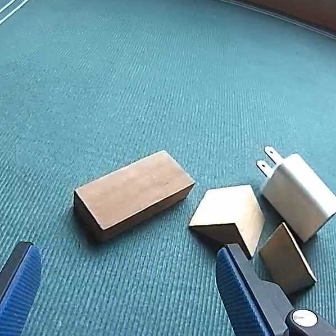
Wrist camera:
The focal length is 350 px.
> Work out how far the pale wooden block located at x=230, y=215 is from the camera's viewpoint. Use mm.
166
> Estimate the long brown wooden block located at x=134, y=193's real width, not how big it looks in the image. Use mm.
30
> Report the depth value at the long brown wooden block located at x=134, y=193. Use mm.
172
